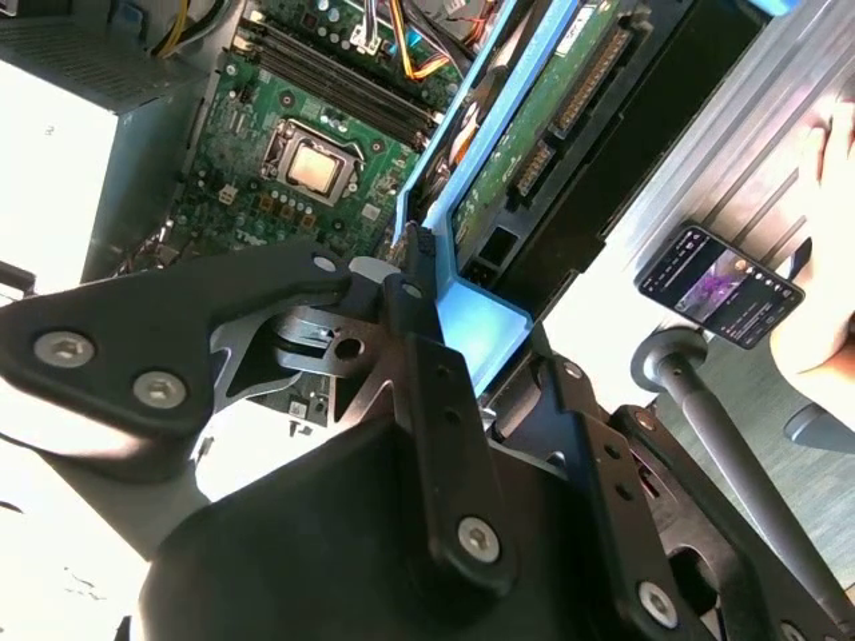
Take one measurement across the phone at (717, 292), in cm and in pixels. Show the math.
Physical size: about 7.8 cm
Opposite edges: (699, 324), (741, 253)
Size in pixels = sqrt((741 - 699)^2 + (324 - 253)^2) = 82 px
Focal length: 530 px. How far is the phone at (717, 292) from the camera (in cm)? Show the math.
Depth = focal length * physical size / size in pixels = 530 * 7.8 / 82 = 50.4 cm
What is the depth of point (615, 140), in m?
0.11
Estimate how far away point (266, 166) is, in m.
0.42
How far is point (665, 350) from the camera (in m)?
0.54
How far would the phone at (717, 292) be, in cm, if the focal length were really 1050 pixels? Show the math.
Depth = focal length * physical size / size in pixels = 1050 * 7.8 / 82 = 99.9 cm
